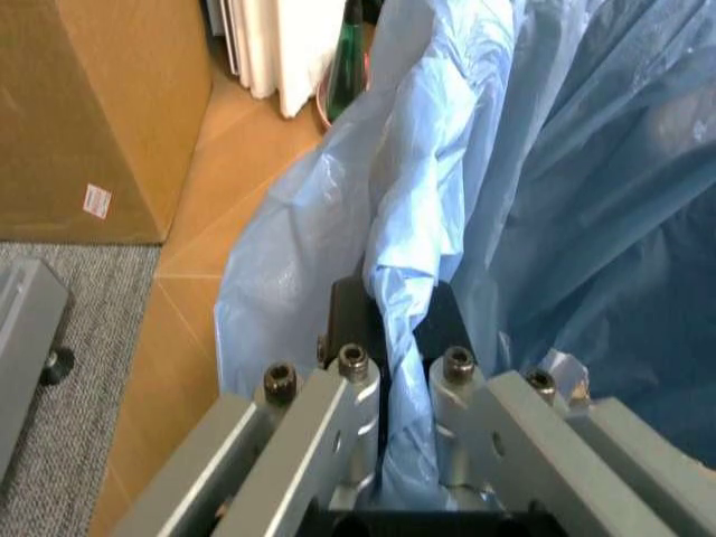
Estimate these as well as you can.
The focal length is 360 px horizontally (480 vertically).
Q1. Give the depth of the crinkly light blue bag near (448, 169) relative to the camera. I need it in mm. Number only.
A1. 123

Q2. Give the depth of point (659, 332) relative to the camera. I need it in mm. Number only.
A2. 201

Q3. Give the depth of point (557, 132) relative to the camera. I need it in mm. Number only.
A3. 179

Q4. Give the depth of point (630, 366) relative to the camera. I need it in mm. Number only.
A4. 212

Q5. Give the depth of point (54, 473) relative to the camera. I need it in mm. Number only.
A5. 413

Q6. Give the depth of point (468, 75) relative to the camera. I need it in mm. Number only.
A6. 127

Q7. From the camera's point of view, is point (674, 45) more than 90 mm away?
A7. yes

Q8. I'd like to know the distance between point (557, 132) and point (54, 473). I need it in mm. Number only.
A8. 553

